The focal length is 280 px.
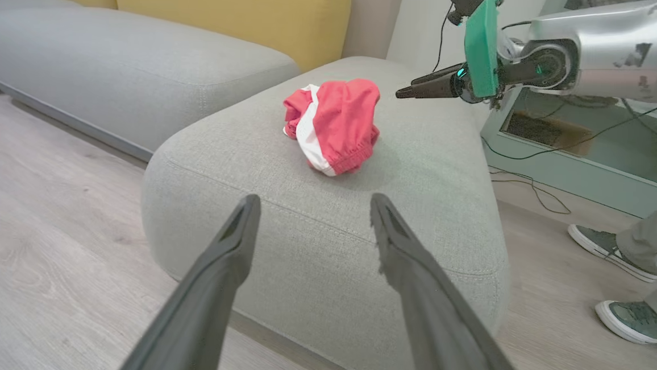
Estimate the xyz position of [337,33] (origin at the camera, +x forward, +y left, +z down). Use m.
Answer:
(1.152, -0.039, -0.649)

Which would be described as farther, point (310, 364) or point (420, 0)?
point (420, 0)

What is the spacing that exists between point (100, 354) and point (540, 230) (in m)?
1.290

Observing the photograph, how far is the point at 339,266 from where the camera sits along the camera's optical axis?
348 millimetres

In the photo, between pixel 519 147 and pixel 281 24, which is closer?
pixel 281 24

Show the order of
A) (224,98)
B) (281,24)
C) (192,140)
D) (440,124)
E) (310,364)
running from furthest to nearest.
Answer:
(281,24), (224,98), (440,124), (310,364), (192,140)

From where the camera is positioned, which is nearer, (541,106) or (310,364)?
(310,364)

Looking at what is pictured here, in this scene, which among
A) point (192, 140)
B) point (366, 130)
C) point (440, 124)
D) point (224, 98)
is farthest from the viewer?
point (224, 98)

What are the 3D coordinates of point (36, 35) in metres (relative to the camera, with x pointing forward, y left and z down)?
(0.799, 0.949, -0.481)

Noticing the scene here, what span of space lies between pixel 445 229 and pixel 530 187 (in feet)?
3.910

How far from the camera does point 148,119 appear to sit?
0.723 metres

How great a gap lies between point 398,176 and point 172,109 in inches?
23.69

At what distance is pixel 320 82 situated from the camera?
731 millimetres

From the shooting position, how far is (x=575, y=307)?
749 mm

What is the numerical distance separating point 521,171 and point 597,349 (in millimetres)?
862

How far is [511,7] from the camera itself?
1.170 metres

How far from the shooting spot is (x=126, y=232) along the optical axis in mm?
679

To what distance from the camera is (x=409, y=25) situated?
1.353 metres

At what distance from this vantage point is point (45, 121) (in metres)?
0.994

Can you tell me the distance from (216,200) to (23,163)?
0.901 m

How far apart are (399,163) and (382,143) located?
0.059m

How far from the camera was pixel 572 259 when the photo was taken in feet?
2.987

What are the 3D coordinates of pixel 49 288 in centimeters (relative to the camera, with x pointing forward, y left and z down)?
(53.6, 56.7, 21.3)
